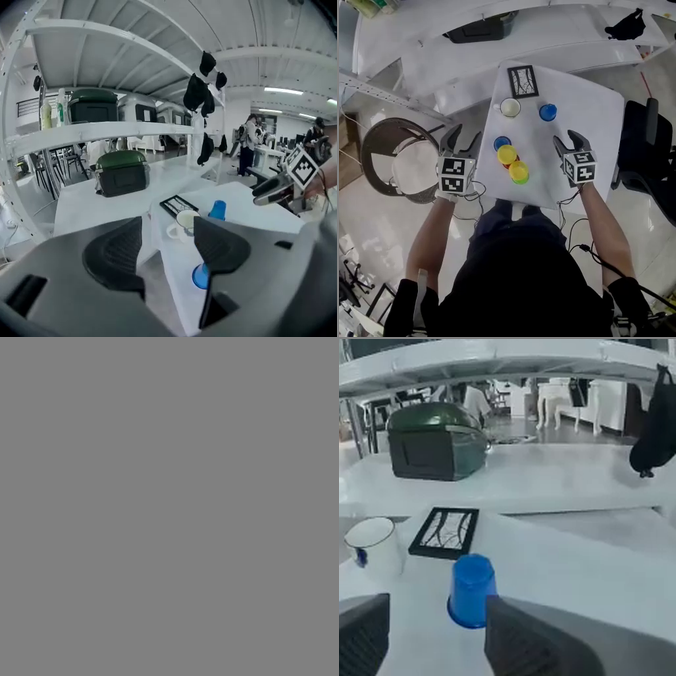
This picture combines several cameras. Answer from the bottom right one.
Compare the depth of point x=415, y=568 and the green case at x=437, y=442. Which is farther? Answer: Looks like the green case at x=437, y=442.
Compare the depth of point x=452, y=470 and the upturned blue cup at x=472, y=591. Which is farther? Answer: Looks like point x=452, y=470.
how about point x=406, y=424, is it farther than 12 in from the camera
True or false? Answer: true
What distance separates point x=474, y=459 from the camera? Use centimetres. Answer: Depth: 64.3 cm.
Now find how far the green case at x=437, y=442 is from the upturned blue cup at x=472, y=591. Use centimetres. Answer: Close to 47.1 cm.
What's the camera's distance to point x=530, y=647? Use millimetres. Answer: Close to 70 mm.
